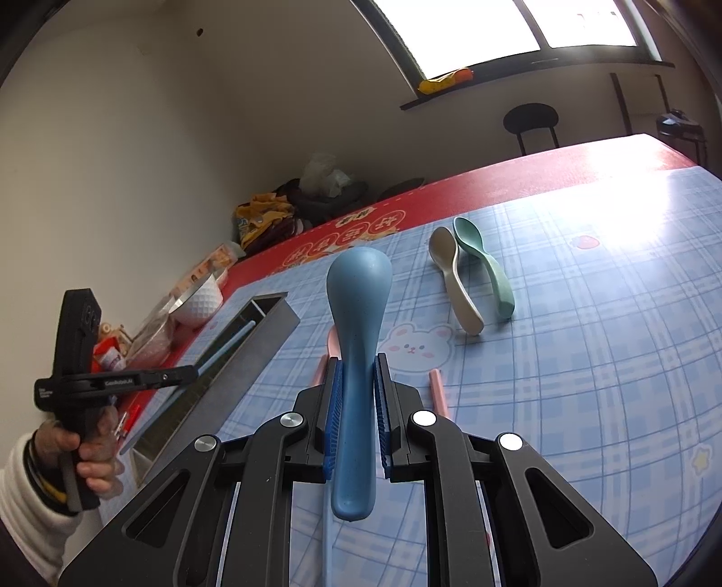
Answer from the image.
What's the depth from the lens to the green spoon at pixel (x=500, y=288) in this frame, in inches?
7.3in
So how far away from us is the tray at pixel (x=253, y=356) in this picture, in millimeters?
285mm
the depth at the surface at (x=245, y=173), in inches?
47.7in
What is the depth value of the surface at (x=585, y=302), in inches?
5.9in
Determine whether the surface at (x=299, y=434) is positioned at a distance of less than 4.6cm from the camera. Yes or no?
no
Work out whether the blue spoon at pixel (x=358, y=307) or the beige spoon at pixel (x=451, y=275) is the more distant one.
the beige spoon
